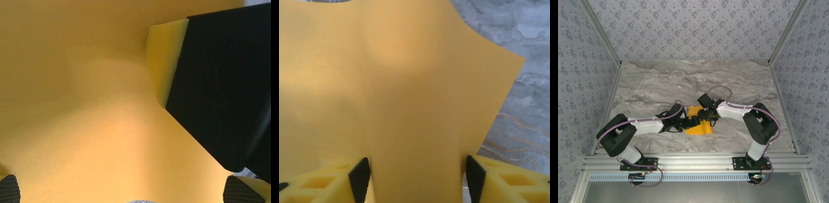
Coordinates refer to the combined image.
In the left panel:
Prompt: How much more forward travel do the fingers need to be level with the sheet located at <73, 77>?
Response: Approximately 1.2 inches.

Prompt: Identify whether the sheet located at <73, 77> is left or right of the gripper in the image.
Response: Confirmed: left.

